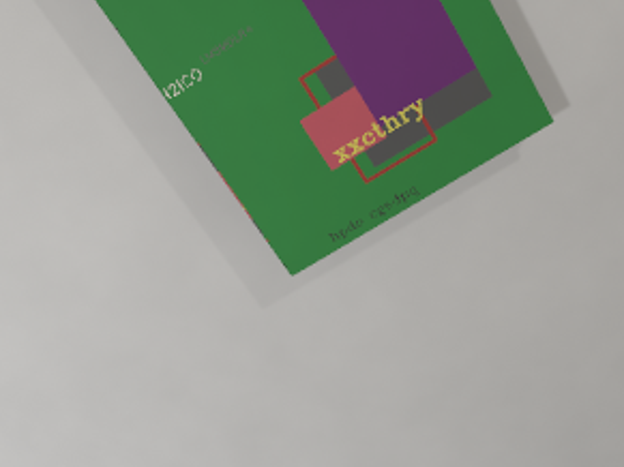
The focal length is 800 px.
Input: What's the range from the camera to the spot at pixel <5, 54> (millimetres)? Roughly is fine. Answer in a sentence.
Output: From the lens, the spot at pixel <5, 54> is about 349mm away.
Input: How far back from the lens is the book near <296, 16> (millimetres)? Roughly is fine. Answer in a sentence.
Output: The depth of the book near <296, 16> is 345mm.
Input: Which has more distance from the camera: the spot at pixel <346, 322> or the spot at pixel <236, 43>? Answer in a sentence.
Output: Out of the spot at pixel <236, 43> and the spot at pixel <346, 322>, the one further from the camera is the spot at pixel <346, 322>.
